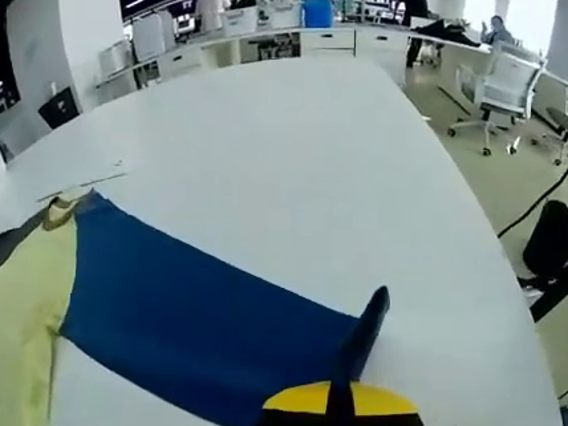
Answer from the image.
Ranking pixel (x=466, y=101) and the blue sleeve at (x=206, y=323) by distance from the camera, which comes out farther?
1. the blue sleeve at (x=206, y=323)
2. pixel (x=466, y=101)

2

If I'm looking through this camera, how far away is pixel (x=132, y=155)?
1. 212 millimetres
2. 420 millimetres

2

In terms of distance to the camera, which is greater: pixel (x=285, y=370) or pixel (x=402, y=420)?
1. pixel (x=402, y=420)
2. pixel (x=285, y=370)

2

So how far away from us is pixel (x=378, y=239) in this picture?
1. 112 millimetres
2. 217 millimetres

2

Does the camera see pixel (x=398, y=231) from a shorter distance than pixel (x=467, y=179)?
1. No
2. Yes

2

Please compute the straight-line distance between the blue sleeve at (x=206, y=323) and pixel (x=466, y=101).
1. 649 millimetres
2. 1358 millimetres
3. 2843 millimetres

3

